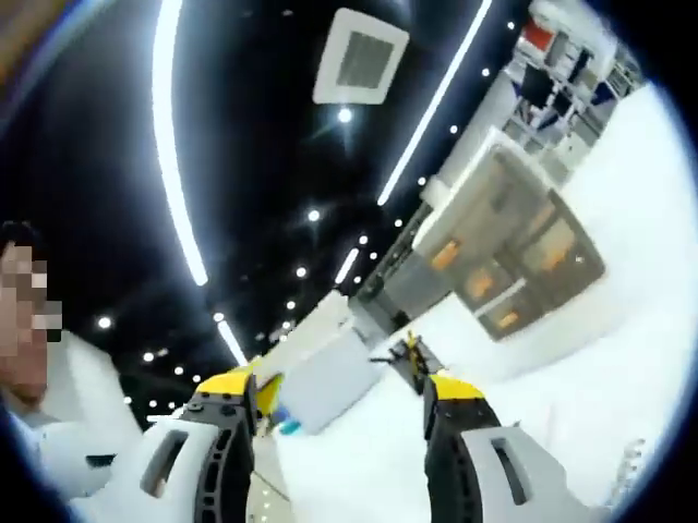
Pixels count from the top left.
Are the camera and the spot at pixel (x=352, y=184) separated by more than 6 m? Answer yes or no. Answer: no
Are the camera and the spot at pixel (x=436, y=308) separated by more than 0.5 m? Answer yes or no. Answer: yes
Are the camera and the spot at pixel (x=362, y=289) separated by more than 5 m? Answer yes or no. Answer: yes
